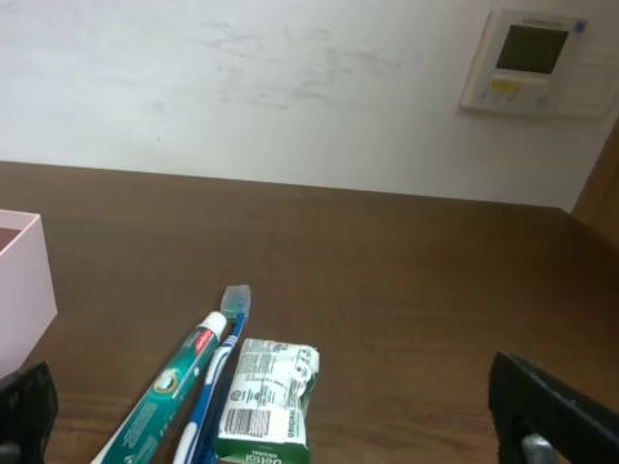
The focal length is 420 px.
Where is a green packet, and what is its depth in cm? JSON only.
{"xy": [261, 438], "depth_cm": 23.2}
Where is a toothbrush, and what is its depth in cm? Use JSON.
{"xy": [235, 308], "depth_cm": 35.3}
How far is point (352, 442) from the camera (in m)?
0.274
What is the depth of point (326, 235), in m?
0.512
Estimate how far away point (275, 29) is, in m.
0.528
